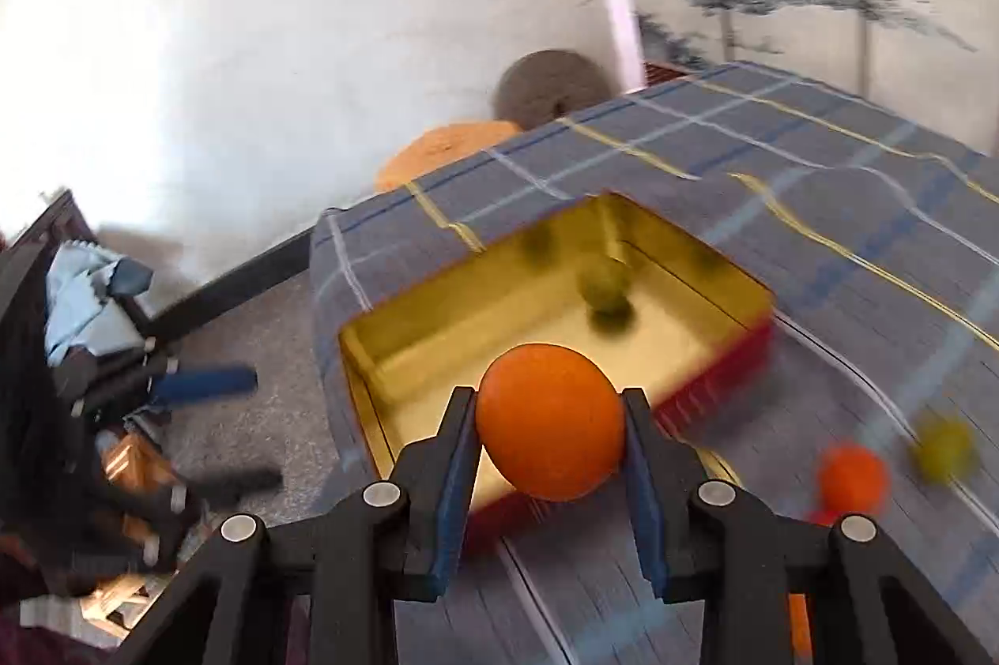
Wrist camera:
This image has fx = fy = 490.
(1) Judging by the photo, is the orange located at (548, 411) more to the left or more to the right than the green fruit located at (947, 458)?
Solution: left
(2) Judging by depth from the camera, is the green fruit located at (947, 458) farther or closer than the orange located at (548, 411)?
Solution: farther
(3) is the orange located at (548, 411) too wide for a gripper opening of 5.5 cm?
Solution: no
